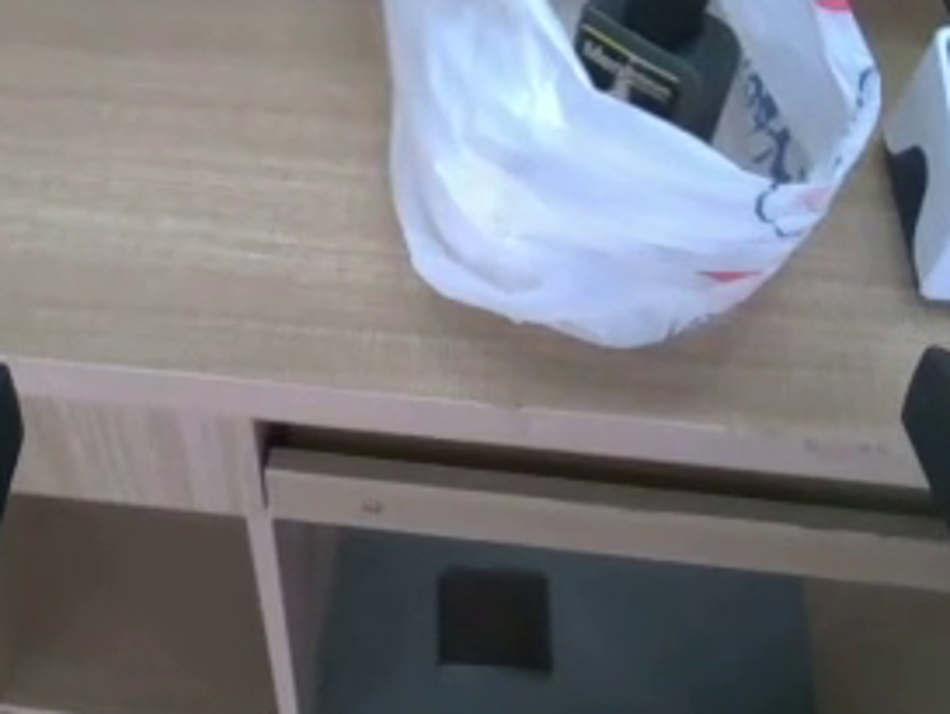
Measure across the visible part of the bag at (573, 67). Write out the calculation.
Physical span ≈ 19.2 cm
Opposite edges: (395, 80), (868, 48)
Apparent span = √((868 − 395)² + (80 − 48)²) = 474 px
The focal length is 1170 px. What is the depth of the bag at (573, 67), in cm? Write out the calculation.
Distance from the camera = focal length × physical span / apparent span = 1170 × 19.2 / 474 = 47.4 cm
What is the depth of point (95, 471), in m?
0.588
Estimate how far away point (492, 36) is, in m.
0.448
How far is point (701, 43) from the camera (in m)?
0.456
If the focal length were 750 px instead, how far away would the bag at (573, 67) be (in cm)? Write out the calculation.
Distance from the camera = focal length × physical span / apparent span = 750 × 19.2 / 474 = 30.4 cm
